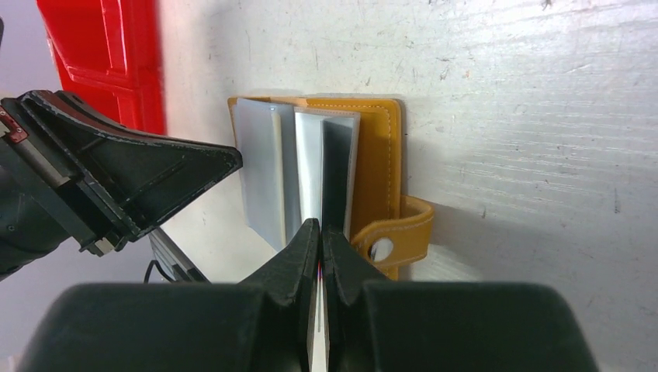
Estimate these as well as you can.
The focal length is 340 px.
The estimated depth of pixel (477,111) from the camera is 114 mm.
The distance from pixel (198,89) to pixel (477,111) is 258 mm.
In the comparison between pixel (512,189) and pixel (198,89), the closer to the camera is pixel (512,189).
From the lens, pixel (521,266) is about 117 mm away.
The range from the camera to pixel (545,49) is 94 mm.
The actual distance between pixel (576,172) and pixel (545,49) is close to 36 mm.
